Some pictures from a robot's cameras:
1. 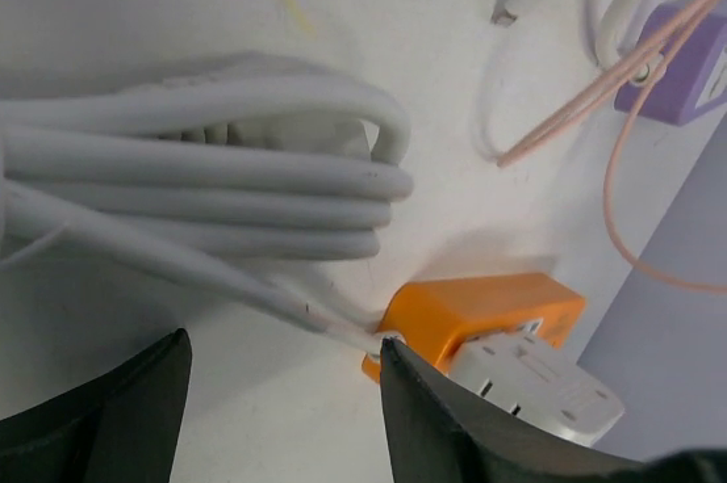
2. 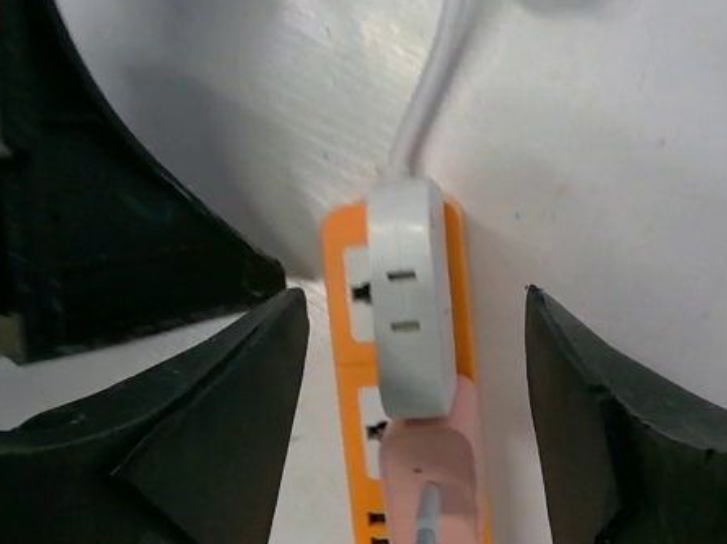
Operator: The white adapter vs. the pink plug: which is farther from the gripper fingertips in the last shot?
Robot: The pink plug
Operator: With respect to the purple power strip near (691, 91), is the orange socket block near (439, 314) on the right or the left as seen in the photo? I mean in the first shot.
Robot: Left
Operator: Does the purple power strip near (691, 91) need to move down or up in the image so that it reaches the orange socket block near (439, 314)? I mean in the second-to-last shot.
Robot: Down
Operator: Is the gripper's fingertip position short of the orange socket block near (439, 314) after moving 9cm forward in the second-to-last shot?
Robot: No
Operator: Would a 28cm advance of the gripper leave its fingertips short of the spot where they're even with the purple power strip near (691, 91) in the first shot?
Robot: No
